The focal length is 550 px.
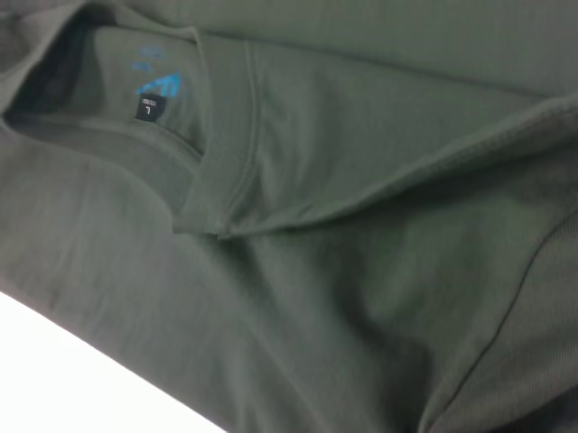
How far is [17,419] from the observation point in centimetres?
33.3

